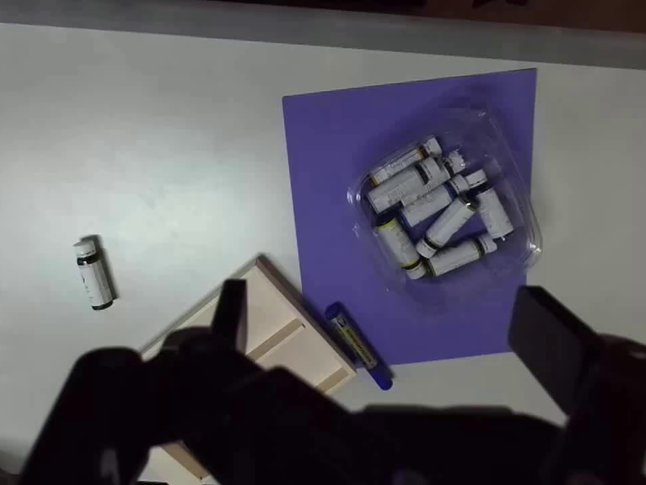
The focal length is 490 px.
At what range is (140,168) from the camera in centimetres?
51.8

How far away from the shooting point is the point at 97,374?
0.099 m

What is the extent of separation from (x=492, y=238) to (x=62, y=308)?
496mm

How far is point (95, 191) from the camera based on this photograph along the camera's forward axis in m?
0.522

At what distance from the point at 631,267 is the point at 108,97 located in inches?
24.13

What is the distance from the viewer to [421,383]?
2.067 feet

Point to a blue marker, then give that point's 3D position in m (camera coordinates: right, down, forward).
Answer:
(358, 344), at (0.041, 0.120, 0.583)

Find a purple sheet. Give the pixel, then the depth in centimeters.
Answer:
(328, 155), 52.9 centimeters

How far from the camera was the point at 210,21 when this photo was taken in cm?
47.8

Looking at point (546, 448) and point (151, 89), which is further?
point (151, 89)

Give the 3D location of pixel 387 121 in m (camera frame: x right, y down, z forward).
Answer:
(0.067, -0.126, 0.522)

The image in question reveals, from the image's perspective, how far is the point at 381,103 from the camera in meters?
0.516

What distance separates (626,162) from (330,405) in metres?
0.581

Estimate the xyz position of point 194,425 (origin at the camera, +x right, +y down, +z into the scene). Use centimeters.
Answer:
(-3.0, 4.3, 11.5)

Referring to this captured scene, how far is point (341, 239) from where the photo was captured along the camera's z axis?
1.835ft

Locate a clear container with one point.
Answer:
(532, 246)

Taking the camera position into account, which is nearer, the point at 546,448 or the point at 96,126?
the point at 546,448

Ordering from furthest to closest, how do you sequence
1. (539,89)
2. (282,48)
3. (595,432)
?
(539,89)
(282,48)
(595,432)

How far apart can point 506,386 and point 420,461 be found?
24.59 inches

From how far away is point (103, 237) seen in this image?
0.539 metres
